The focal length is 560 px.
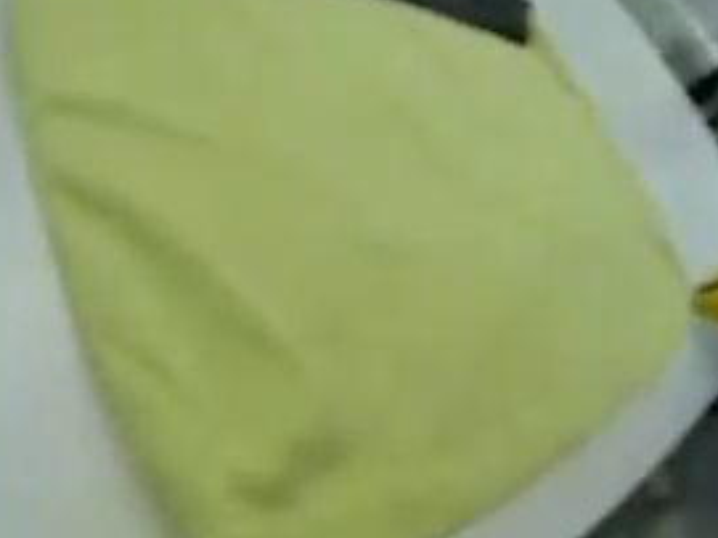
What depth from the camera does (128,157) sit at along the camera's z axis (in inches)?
5.81

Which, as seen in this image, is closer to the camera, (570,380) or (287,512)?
(287,512)

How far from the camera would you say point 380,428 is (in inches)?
6.08

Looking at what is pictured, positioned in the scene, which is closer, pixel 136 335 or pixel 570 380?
pixel 136 335

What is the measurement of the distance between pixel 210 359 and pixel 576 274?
0.610ft

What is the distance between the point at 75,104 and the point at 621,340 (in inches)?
9.94

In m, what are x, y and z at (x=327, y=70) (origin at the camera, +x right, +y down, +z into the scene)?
(-0.010, -0.080, 0.217)

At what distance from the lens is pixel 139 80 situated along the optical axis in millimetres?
162

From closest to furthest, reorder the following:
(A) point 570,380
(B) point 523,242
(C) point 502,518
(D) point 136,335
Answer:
(D) point 136,335 < (C) point 502,518 < (A) point 570,380 < (B) point 523,242

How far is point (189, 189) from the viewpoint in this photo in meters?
0.154

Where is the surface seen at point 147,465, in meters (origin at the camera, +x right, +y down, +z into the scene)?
(-0.047, 0.044, 0.115)

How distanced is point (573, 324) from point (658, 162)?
0.280 m

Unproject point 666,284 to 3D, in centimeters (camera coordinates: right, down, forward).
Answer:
(19.8, 0.4, 32.2)

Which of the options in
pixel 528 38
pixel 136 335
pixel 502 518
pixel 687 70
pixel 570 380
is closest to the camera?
pixel 136 335

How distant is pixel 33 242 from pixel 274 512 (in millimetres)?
90

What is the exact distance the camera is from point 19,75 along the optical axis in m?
0.141

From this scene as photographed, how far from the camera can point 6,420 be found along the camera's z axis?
0.102 meters

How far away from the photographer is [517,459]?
0.181 meters

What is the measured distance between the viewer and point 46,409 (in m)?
0.108

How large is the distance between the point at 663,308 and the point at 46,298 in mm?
319

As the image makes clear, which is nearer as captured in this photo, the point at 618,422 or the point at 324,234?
the point at 324,234

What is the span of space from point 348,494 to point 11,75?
157 mm

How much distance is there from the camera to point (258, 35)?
20.5cm
